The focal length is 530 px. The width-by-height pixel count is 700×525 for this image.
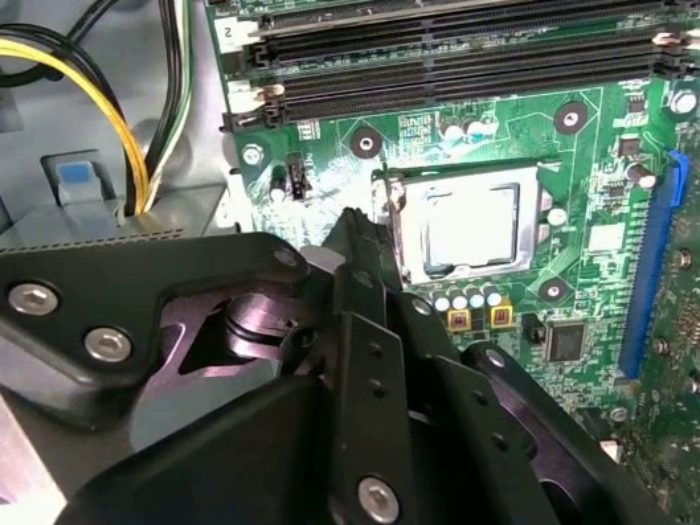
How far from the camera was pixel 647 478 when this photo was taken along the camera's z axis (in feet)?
0.797

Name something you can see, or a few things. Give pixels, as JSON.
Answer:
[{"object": "loose yellow cables", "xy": [31, 50]}]

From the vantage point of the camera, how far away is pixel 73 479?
0.062m

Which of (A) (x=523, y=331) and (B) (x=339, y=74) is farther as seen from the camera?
(A) (x=523, y=331)

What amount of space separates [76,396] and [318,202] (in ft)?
0.513

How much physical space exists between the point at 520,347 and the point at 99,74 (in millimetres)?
207

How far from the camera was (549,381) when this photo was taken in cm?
26.2

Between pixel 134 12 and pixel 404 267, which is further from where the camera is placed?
pixel 404 267

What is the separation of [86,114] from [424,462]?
19.0cm

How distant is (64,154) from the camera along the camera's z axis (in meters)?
0.211

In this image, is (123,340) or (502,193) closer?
(123,340)

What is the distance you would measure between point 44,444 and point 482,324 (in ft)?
0.674

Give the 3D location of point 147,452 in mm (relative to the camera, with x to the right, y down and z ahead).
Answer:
(-25, 24, 63)

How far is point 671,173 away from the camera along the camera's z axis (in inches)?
7.69

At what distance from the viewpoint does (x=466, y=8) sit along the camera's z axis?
0.174 meters

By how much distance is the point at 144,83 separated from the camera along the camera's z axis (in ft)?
0.647

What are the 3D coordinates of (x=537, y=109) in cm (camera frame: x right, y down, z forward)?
(6.9, -5.6, 19.7)

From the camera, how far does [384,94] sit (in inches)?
7.43
